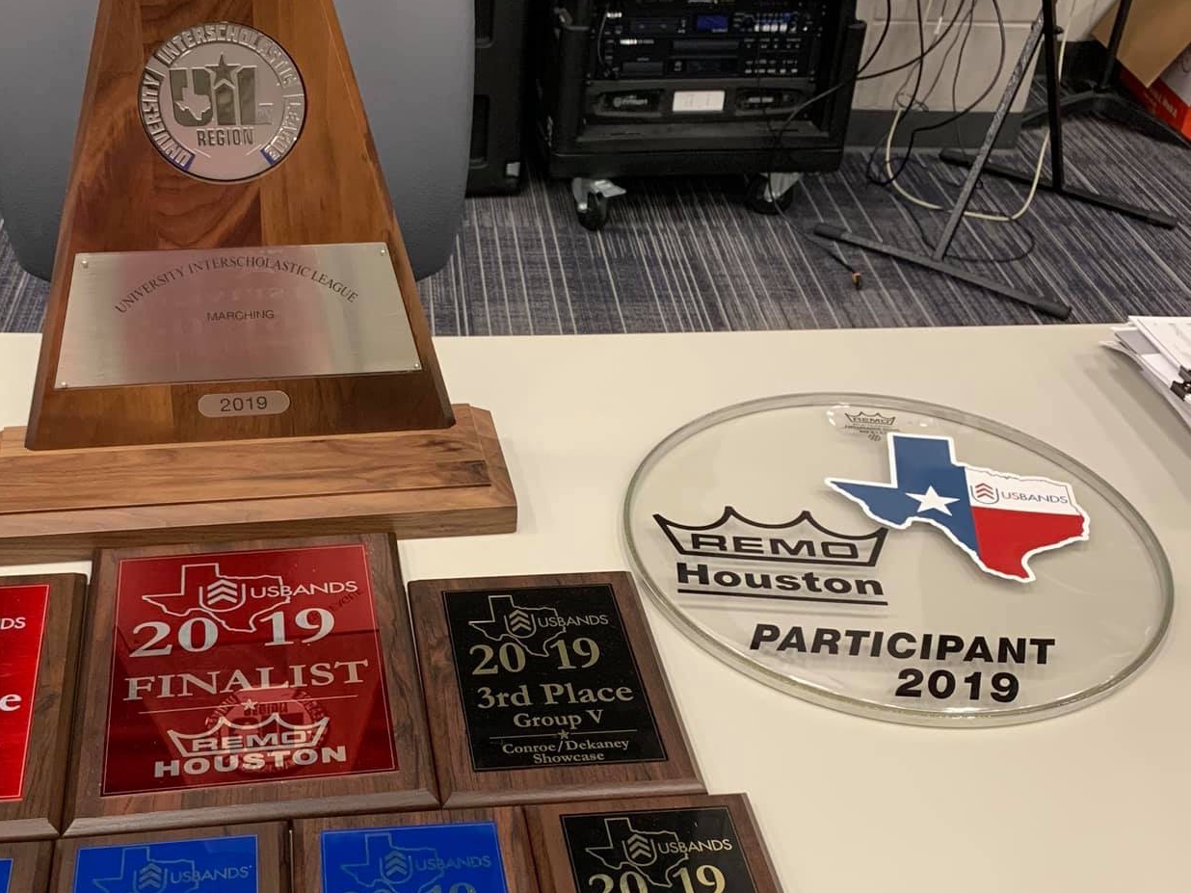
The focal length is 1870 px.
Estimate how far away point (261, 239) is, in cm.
134.3
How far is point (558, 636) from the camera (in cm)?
128.2
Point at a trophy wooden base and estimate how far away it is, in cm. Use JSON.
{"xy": [234, 490], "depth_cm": 138.1}
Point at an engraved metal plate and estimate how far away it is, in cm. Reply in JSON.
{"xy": [234, 317], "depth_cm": 136.8}
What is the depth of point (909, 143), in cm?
374.5
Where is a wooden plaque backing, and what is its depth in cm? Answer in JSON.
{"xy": [223, 215], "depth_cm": 133.1}
